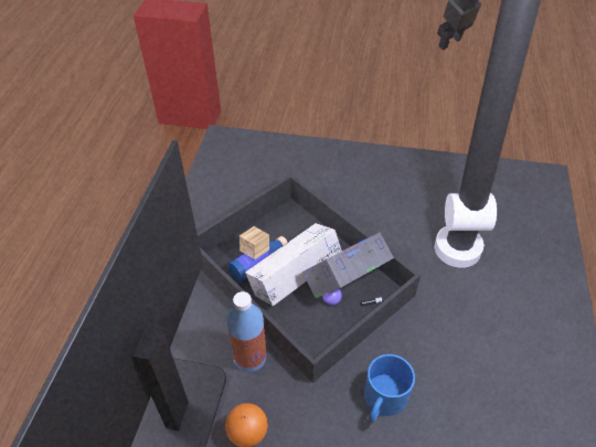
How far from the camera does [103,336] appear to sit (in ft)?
2.409

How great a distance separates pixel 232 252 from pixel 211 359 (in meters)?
0.268

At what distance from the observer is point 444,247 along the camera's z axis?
1.281 meters

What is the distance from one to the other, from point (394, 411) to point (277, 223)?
0.520 m

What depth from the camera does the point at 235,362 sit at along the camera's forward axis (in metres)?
1.122

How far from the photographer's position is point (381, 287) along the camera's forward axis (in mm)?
1250

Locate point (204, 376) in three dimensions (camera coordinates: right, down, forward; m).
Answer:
(-0.179, 0.295, 1.106)

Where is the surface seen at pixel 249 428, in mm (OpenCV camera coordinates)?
(-82, 352, 984)

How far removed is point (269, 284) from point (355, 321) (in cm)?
19.6

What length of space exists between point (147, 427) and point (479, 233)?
2.750 ft

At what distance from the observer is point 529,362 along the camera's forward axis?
1.135 m

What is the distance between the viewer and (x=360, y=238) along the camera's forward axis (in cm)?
127.5

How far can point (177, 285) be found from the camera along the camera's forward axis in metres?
0.988

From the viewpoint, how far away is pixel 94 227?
2565 millimetres

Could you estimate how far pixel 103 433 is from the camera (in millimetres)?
779

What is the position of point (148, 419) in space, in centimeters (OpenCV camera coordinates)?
(-27.3, 35.9, 105.0)

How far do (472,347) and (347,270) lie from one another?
301 millimetres
